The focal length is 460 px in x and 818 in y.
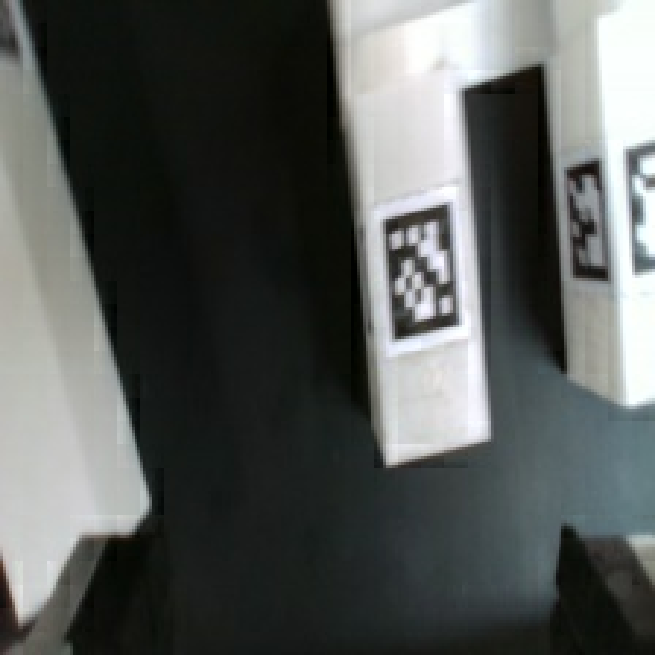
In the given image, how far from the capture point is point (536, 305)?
161 mm

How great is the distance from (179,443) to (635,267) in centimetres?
14.9

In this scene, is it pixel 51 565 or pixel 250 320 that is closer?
pixel 51 565

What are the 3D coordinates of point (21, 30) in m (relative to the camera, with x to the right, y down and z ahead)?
(-0.106, -0.056, 0.157)

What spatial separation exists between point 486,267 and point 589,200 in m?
0.033

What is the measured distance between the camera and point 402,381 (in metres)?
0.131

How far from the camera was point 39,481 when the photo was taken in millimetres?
137

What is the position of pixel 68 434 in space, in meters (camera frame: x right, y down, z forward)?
(-0.078, 0.019, 0.137)

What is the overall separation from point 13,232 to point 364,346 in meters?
0.110

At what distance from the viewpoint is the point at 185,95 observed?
161mm

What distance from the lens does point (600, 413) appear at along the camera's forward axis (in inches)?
6.40

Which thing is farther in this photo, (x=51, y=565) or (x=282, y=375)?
(x=282, y=375)

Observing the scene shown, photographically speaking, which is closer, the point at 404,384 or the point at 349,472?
the point at 404,384

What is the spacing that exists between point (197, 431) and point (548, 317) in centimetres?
12.6

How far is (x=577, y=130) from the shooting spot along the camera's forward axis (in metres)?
0.143

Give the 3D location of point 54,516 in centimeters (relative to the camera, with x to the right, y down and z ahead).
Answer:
(-8.2, 3.2, 13.7)

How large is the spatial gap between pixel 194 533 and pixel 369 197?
9.6 centimetres

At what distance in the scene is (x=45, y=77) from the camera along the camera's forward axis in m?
0.162

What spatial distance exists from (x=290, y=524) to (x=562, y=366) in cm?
10.1

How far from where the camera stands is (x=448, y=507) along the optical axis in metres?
0.166

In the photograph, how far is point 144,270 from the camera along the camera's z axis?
0.538 ft
